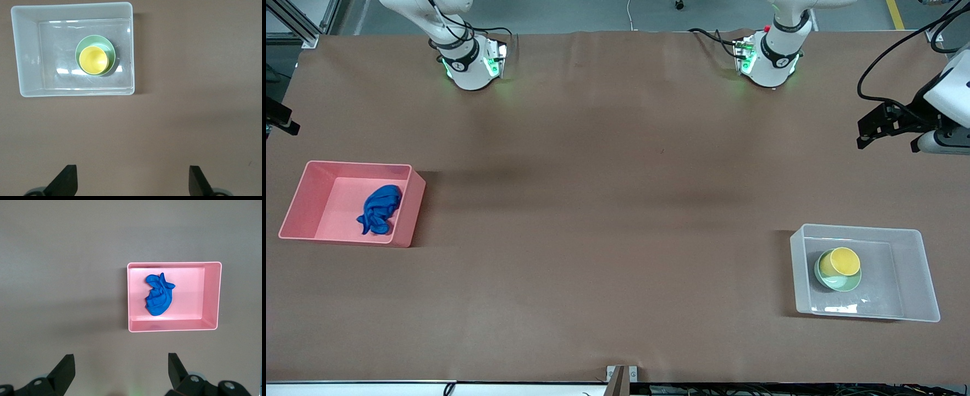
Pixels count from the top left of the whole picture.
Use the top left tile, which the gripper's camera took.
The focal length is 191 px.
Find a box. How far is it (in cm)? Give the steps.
Location: (28, 49)
Endpoints: (15, 52), (133, 48)
Size in pixels = sqrt((133 - 15)**2 + (52 - 48)**2) = 118 px
Real size ~ 32.8 cm
Distance = focal length * real size / size in pixels = 191 * 32.8 / 118 = 53.1 cm
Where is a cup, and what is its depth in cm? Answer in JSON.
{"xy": [94, 61], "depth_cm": 56.4}
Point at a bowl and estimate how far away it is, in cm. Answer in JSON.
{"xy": [109, 47], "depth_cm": 57.7}
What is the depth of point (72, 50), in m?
0.604
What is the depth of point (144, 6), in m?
0.580
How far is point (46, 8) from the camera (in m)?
0.491
